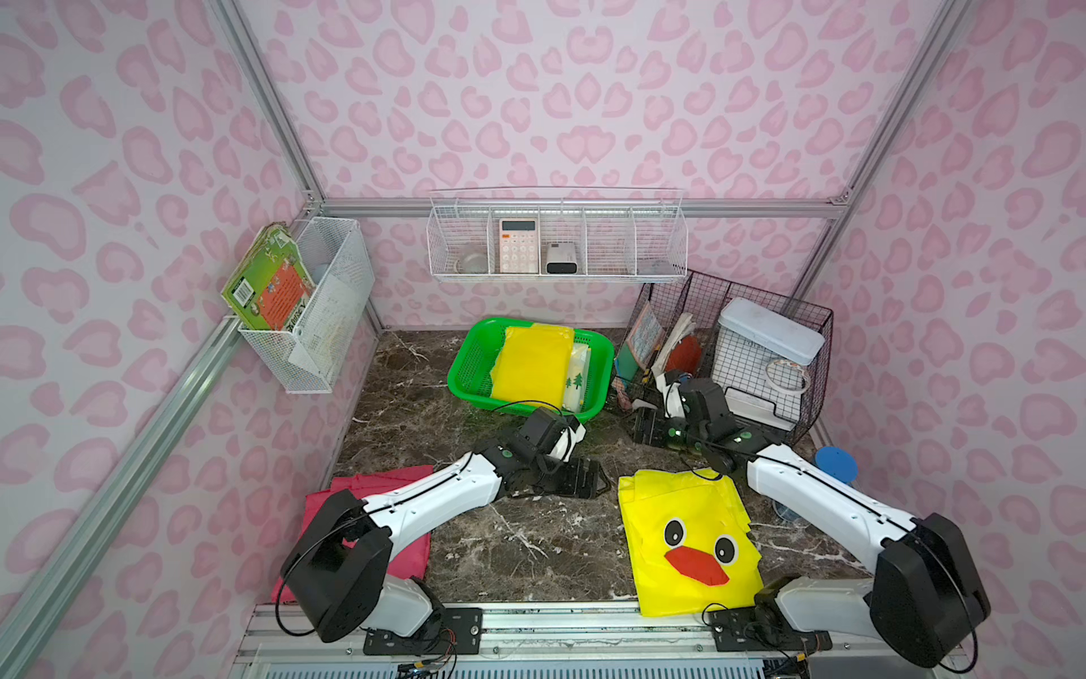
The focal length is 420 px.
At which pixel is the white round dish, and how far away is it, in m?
(474, 262), 0.945 m
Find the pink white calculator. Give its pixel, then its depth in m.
(519, 239), 0.954 m
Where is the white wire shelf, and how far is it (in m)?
(498, 233), 0.948 m
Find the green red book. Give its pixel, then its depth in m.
(273, 285), 0.738 m
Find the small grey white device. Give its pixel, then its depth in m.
(560, 258), 0.944 m
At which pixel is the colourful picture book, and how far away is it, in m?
(645, 336), 1.105 m
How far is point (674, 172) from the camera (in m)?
0.931
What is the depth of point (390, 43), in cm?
75.5
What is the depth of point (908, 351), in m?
0.839
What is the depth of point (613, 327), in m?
1.239
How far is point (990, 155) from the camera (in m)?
0.679
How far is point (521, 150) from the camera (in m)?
0.902
